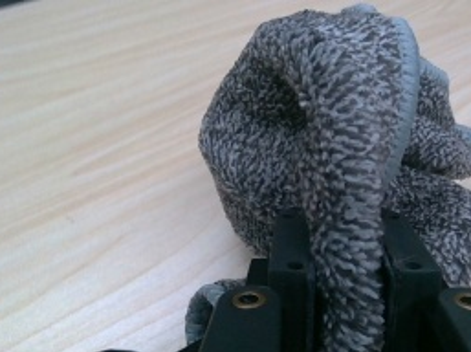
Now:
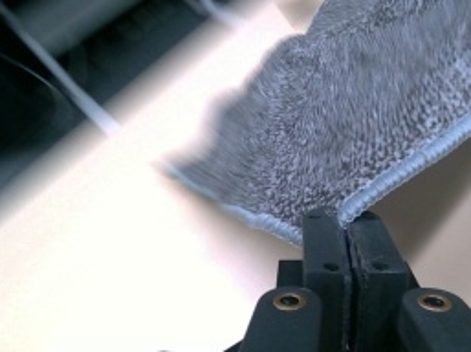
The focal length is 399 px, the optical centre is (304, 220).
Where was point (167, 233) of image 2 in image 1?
hidden
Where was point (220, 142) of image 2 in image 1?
hidden
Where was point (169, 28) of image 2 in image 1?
out of view
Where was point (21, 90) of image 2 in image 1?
out of view
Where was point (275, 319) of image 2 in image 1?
on the gripper
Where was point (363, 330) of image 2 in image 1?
on the gripper
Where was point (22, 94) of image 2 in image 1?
out of view
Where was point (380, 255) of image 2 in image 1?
on the gripper
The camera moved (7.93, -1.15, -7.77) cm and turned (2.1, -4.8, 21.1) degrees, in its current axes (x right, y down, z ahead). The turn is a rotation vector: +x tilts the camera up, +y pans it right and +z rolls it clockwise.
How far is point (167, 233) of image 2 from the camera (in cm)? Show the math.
Match in image 1: hidden, so can't triangulate
Depth by eye ≈ 27.3 cm
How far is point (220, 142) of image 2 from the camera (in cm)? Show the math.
Match in image 1: hidden, so can't triangulate
Depth by eye ≈ 30.0 cm
